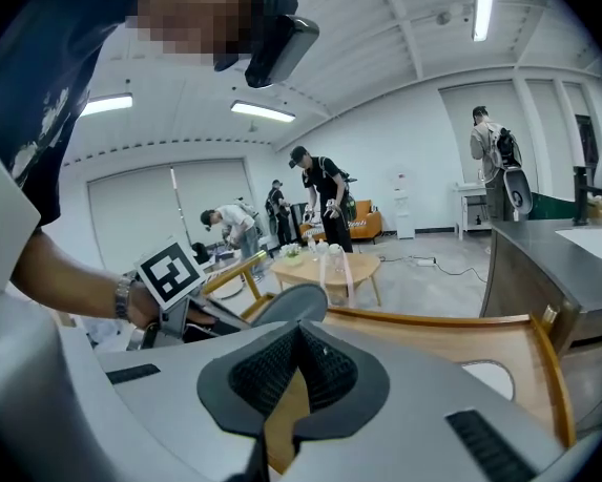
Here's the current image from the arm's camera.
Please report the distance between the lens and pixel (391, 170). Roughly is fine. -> 101 inches.
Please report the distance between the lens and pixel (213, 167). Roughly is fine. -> 124 inches.
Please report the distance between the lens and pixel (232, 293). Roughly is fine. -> 78 inches.
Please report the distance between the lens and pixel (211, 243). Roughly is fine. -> 125 inches.
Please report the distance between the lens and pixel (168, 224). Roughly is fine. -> 101 inches.
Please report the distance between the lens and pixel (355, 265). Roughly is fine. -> 42 inches.
